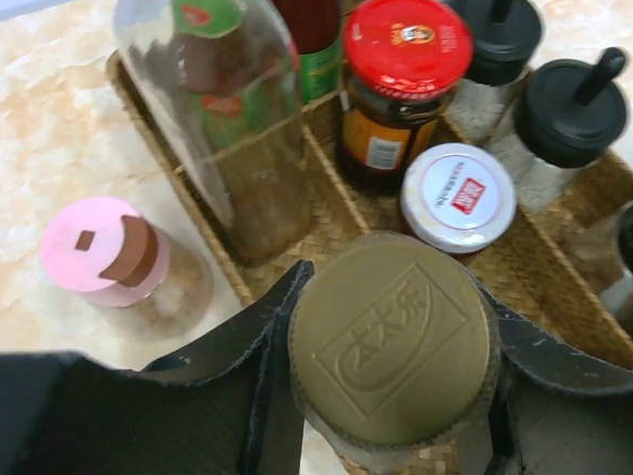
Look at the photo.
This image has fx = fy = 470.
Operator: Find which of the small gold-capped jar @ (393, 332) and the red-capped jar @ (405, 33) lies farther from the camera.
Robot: the red-capped jar
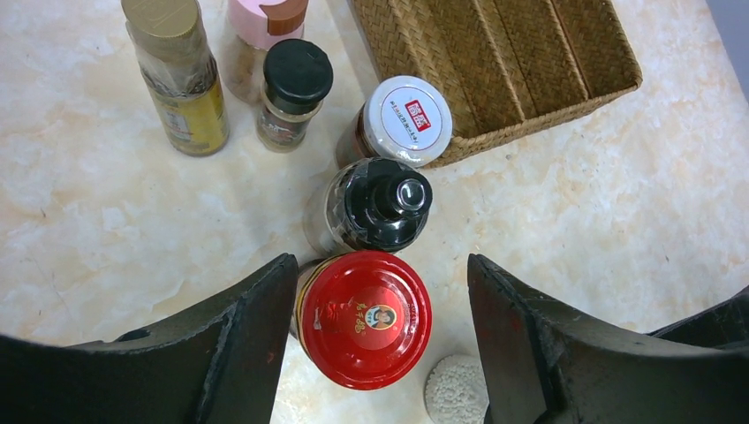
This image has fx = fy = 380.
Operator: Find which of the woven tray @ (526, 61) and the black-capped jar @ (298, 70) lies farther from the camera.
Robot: the woven tray
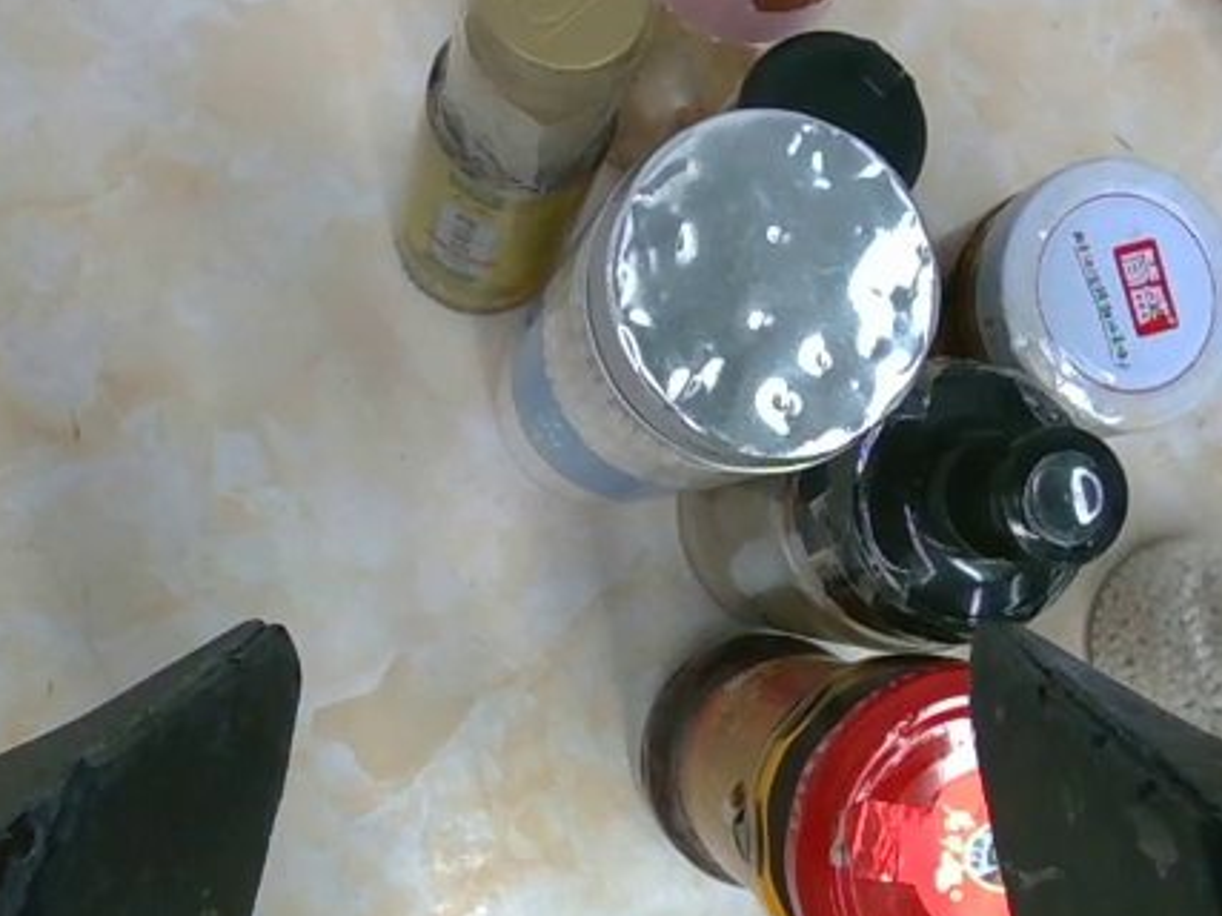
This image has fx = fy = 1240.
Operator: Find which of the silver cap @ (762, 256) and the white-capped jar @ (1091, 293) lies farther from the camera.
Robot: the white-capped jar
